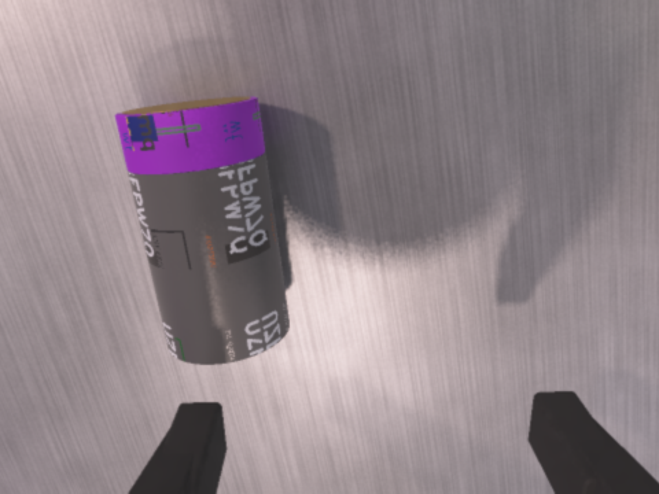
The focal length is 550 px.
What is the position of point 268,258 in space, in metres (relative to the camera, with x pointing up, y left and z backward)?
(-0.003, 0.015, -0.135)

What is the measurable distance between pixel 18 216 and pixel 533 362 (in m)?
0.160

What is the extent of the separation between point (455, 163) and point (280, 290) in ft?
0.195

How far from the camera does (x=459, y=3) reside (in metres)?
0.139

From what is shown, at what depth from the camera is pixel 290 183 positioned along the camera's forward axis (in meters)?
0.154

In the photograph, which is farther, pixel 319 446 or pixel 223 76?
pixel 319 446

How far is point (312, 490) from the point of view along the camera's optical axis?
7.44 inches

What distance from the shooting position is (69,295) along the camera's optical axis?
16.4 centimetres

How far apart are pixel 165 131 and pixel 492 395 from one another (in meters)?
0.129

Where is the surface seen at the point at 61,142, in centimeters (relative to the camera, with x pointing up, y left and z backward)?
(2.8, 7.2, -14.9)

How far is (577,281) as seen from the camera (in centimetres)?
16.4

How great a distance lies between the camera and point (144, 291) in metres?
0.164

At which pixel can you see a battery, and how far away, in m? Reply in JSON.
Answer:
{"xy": [207, 225], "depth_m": 0.123}

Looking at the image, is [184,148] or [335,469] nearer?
[184,148]

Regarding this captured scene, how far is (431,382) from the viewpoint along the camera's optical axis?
175 mm

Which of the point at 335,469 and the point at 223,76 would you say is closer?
the point at 223,76

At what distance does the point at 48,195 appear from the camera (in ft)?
0.505
